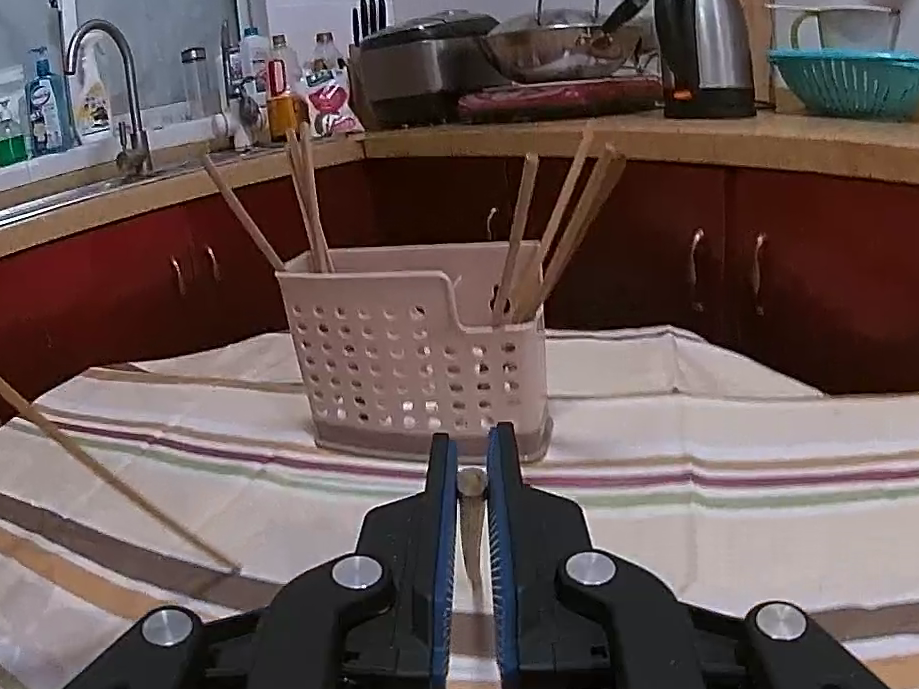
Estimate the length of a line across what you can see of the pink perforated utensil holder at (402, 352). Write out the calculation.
Real size ~ 15.6 cm
Edge pixels: (409, 246), (418, 456)
Size in the image = sqrt((418 - 409)**2 + (456 - 246)**2) = 210 px
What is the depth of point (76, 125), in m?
1.257
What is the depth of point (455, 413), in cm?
42.5
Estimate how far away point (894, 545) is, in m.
0.279
